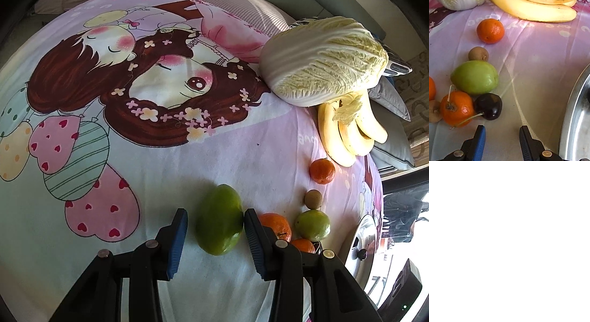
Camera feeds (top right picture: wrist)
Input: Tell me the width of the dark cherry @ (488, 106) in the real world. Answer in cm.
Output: About 2.8 centimetres.
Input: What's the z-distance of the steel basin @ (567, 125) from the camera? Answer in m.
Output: I'd say 0.099 metres.
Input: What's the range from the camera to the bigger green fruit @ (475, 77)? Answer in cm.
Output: Estimated at 12.9 centimetres.
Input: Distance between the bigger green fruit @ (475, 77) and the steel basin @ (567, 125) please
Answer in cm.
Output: The distance is about 9.7 centimetres.
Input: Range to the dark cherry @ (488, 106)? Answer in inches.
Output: It's about 4.9 inches away.
